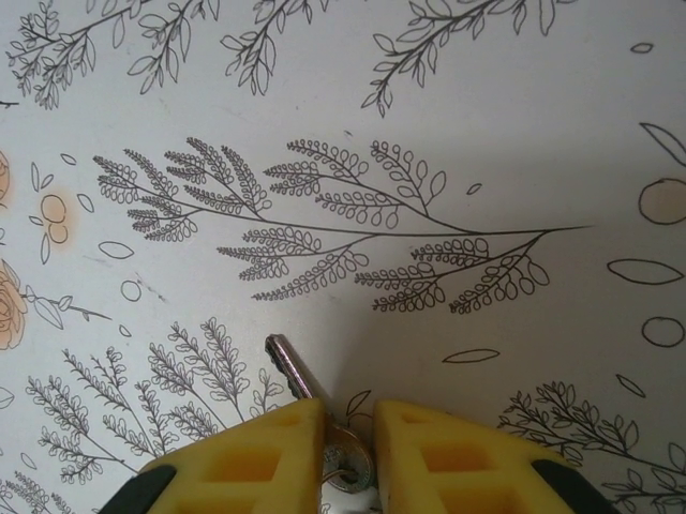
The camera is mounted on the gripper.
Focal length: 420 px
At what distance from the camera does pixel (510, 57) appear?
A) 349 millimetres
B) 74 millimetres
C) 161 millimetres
B
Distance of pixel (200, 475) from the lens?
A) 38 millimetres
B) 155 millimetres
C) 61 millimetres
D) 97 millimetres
C
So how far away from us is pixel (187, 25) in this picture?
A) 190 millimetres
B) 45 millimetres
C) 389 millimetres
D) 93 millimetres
D
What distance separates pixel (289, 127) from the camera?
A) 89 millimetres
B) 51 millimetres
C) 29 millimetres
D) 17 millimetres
A
